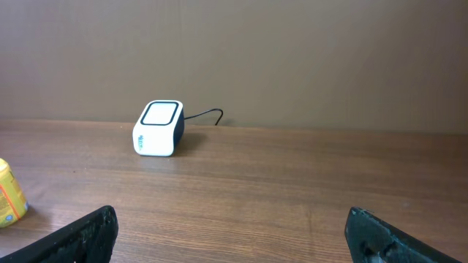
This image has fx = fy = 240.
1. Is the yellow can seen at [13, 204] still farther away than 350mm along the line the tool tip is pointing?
No
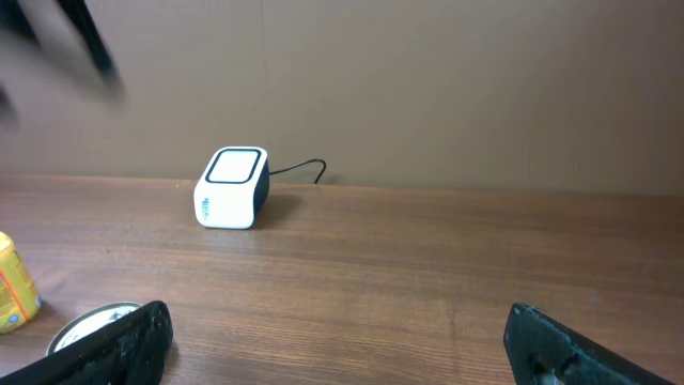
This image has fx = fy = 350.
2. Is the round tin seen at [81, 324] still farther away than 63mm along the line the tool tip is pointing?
Yes
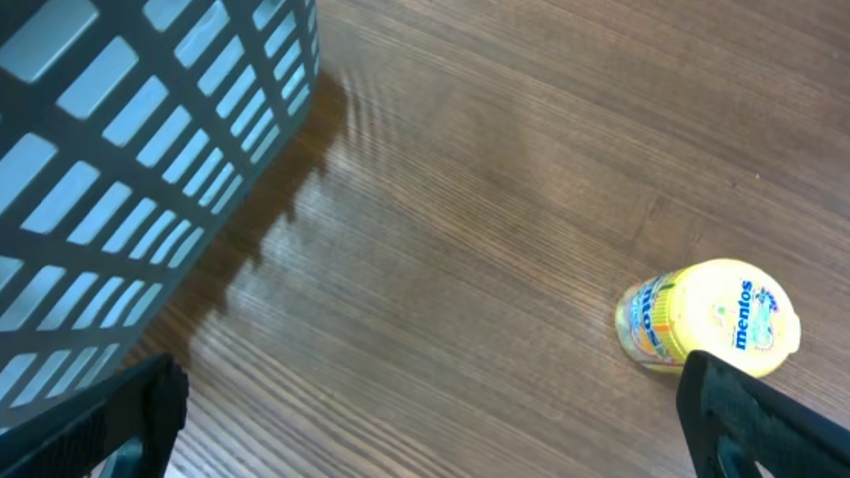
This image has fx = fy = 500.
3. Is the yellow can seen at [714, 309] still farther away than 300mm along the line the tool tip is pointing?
No
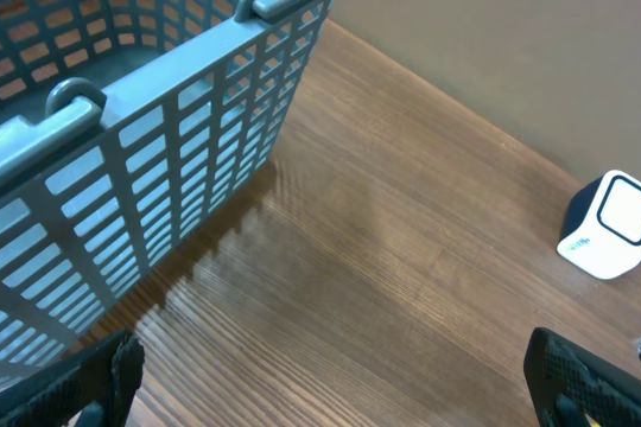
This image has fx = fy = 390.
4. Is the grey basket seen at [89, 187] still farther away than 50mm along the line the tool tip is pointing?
Yes
